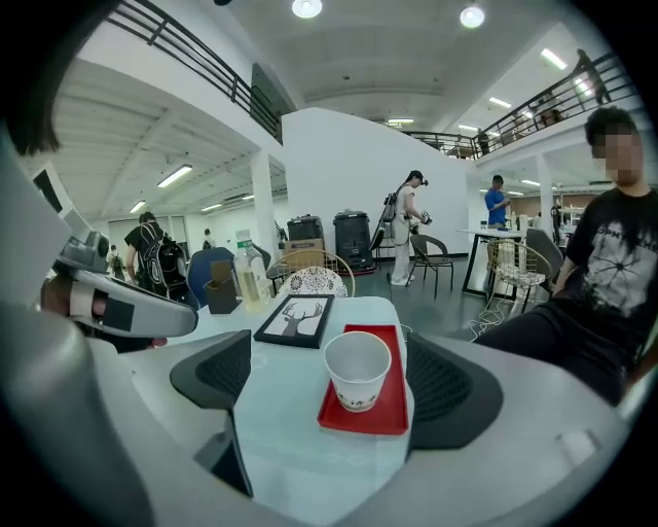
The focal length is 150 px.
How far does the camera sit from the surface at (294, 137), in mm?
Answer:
Roughly 2734 mm.
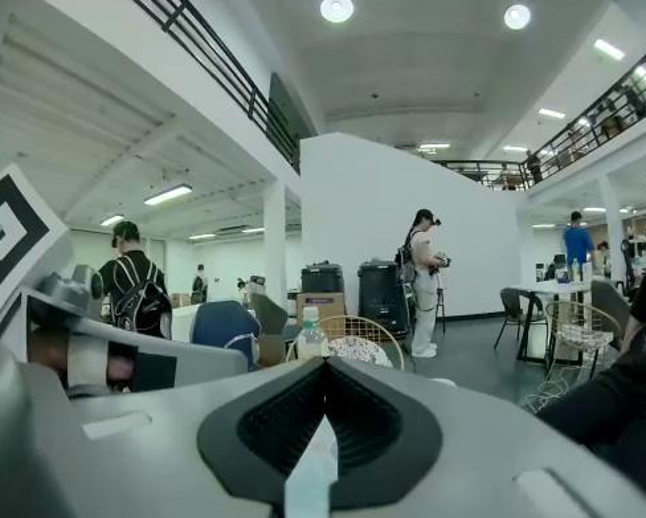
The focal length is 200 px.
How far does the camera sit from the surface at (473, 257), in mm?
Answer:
Roughly 2723 mm.
